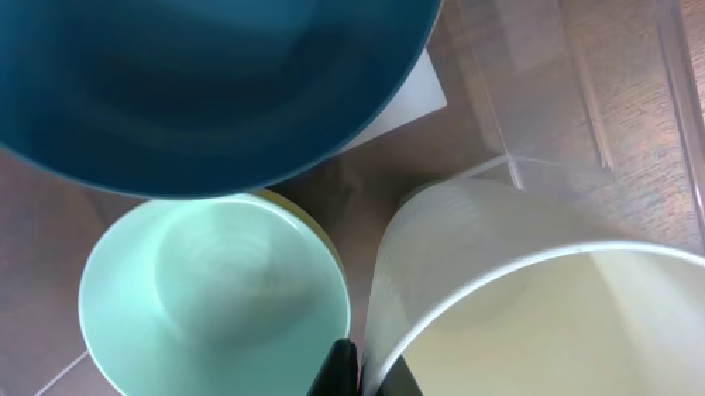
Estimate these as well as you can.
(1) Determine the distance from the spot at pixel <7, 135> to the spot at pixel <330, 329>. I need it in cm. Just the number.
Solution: 15.7
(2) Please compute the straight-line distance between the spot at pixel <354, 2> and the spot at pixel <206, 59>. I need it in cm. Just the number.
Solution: 7.5
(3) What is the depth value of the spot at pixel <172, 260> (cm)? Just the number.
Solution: 24.5
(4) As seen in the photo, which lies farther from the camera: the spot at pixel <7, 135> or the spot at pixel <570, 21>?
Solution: spot at pixel <570, 21>
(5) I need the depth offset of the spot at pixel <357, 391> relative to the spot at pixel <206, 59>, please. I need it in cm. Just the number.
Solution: -14.2
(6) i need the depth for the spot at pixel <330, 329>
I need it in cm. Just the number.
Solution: 22.8
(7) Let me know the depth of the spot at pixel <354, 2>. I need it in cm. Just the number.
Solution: 20.3
